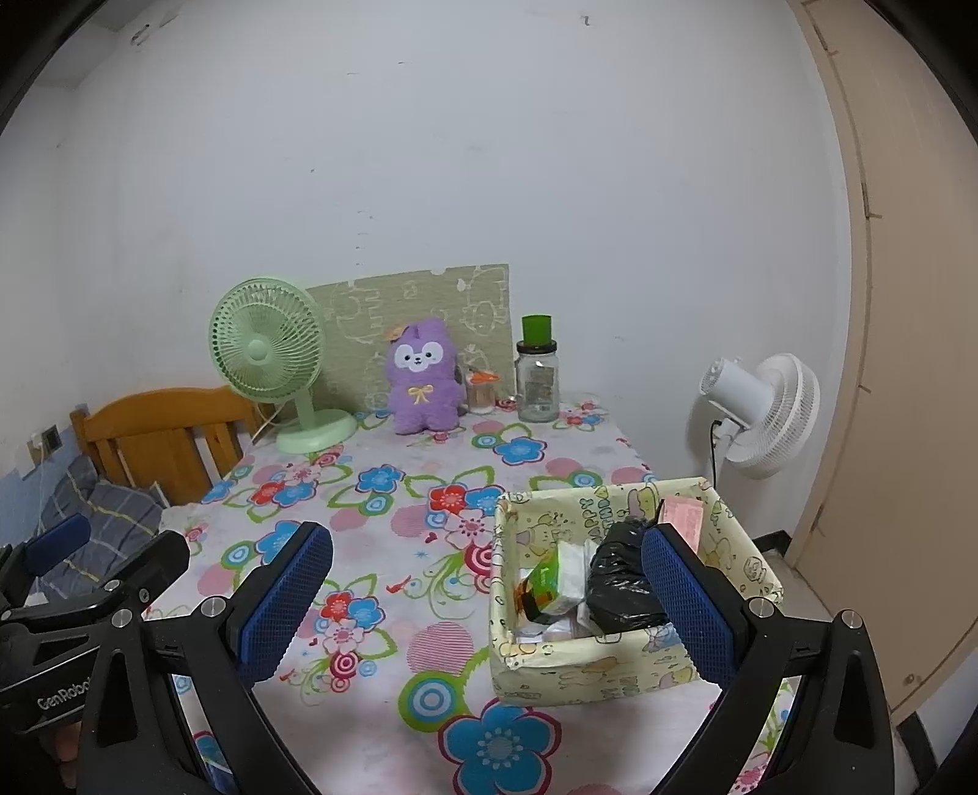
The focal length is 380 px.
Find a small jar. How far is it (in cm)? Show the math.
Position in the image: (538, 384)
Edges: (535, 315), (538, 422)
Size in the image = √((538 − 535)² + (422 − 315)²) = 107 px
True size ≈ 18.8 cm
Distance = focal length × true size / size in the image = 380 × 18.8 / 107 = 66.8 cm
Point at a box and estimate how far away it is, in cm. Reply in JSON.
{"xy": [643, 661], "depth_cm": 17.5}
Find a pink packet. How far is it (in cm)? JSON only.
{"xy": [680, 512], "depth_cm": 25.3}
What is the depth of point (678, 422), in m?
0.851
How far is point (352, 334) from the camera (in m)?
0.742
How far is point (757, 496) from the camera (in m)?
0.981
